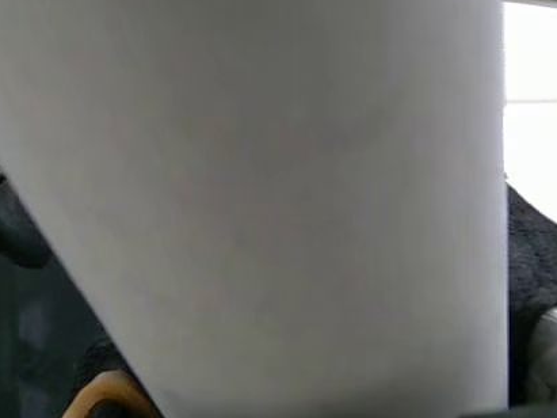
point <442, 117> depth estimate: 5.2 cm
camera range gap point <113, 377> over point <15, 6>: 2.8 cm
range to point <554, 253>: 6.9 cm
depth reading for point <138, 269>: 5.7 cm
